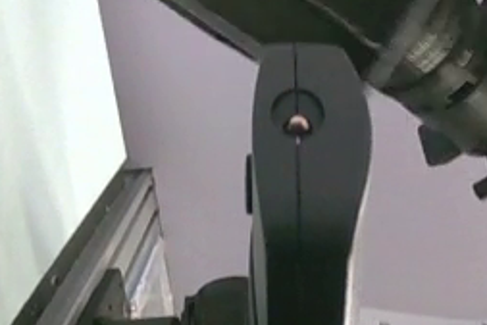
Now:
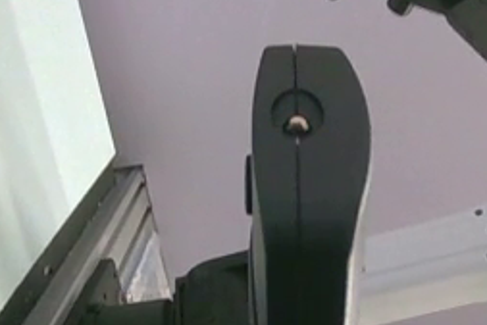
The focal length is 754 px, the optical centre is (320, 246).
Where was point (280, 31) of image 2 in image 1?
hidden
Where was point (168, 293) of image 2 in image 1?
[173, 306]
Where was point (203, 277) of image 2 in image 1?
[210, 295]
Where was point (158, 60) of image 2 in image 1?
[174, 64]
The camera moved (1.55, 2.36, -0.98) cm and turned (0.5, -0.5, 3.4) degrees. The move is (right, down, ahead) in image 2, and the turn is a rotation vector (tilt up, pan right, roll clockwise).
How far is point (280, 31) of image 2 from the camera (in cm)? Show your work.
Match in image 1: hidden, so can't triangulate
Depth ≈ 77.8 cm
